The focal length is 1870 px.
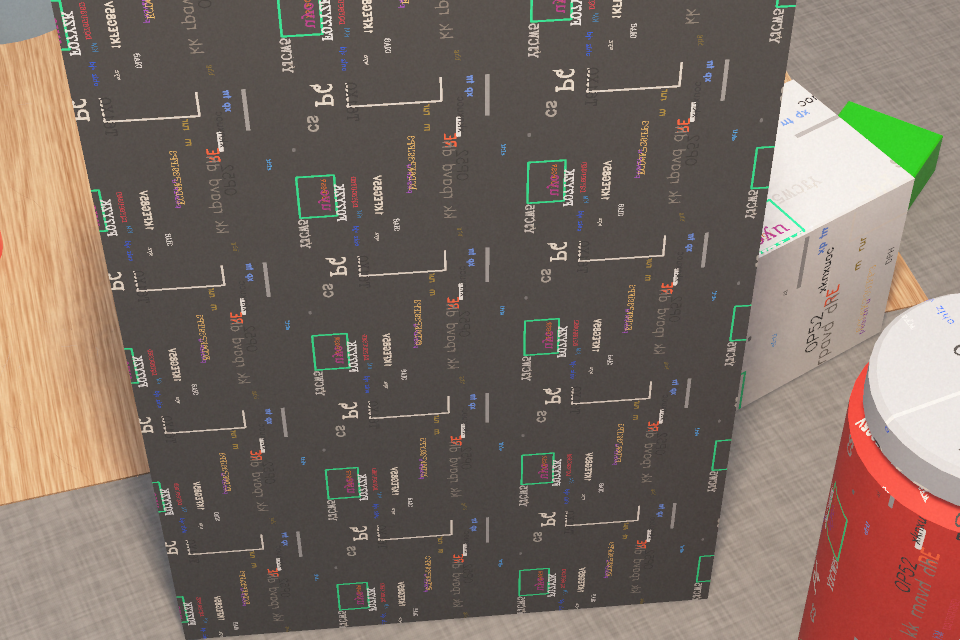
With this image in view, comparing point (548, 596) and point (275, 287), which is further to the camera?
point (548, 596)

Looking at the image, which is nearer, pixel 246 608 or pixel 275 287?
pixel 275 287

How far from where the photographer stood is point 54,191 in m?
0.800

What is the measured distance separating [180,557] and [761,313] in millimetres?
226

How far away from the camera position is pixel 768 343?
69.6 centimetres

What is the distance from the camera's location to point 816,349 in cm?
72.0

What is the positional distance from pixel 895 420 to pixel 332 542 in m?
0.194

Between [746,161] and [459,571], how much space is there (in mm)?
195

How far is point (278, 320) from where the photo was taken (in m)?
0.534

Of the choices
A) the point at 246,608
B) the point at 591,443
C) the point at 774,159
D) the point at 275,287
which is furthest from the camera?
the point at 774,159

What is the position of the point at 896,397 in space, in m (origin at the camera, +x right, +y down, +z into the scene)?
(0.116, 0.022, 0.522)

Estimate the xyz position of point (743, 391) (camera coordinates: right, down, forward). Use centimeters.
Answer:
(10.0, 2.7, 70.8)

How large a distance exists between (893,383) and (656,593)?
0.516 feet

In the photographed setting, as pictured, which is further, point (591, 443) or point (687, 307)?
point (591, 443)

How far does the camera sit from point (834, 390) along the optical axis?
723mm

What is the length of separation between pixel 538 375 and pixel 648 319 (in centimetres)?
3.8

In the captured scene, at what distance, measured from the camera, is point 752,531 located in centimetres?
67.7

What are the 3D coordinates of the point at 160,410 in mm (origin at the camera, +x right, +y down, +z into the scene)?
(-95, 27, 557)

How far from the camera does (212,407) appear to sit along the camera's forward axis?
0.558 m

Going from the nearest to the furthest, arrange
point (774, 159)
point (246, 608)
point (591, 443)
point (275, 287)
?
point (275, 287) → point (591, 443) → point (246, 608) → point (774, 159)

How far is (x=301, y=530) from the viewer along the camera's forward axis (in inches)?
23.86

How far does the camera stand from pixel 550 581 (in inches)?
25.19

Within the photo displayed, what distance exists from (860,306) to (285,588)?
24.9cm
